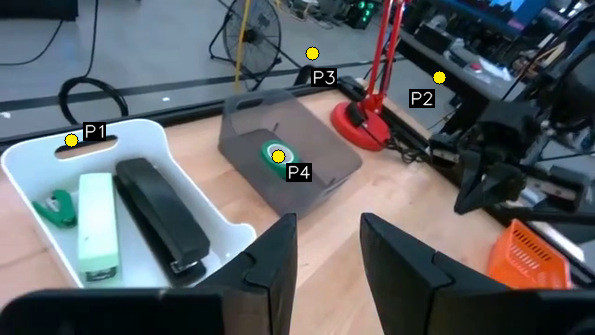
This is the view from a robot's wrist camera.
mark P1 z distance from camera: 11 inches
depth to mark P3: 131 inches
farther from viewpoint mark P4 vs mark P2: mark P2
